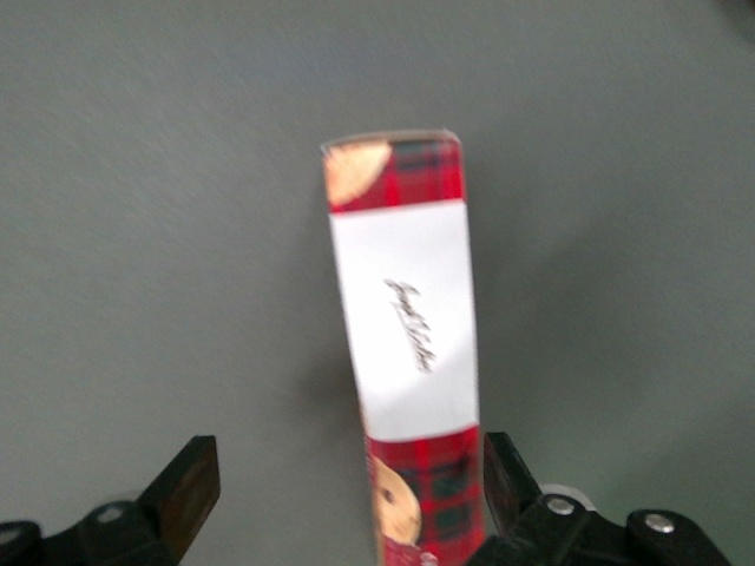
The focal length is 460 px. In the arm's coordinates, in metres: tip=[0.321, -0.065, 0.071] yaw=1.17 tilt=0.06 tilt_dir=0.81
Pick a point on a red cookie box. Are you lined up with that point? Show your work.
Red cookie box: pixel (407, 317)
Where the gripper would land: (347, 368)
Error right in the picture ≈ 0.020 m
Error up in the picture ≈ 0.047 m
Picture right, in the arm's axes = (cos(yaw), sin(yaw)) = (cos(1.17), sin(1.17)) = (0.390, 0.921)
Picture up, in the arm's axes = (-sin(yaw), cos(yaw)) = (-0.921, 0.390)
Move = error right × picture right + error up × picture up = 0.020 × (0.390, 0.921) + 0.047 × (-0.921, 0.390) = (-0.035, 0.037) m
Target = tip + move = (0.321, -0.065) + (-0.035, 0.037) = (0.286, -0.028) m
Distance to move = √((-0.035)² + 0.037²) = 0.051 m
Lined up (within 0.02 m)? 0.051 ≥ 0.02, so no
